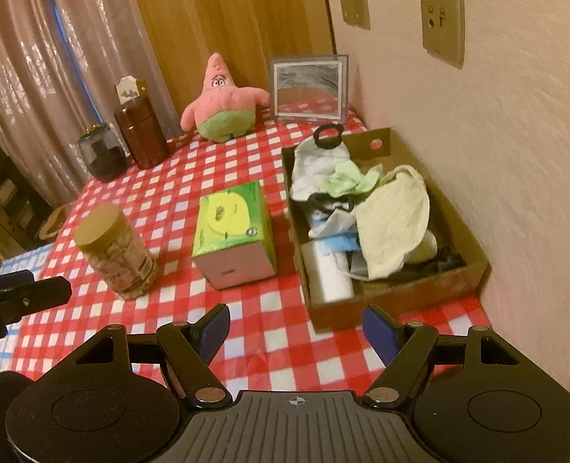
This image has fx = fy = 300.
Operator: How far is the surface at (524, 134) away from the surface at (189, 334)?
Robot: 284 millimeters
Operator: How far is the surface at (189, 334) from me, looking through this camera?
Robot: 102 millimeters
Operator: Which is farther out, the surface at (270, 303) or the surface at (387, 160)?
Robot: the surface at (387, 160)
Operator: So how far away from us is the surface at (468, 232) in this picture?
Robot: 307 millimeters
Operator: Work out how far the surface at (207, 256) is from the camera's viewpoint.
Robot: 362 millimeters
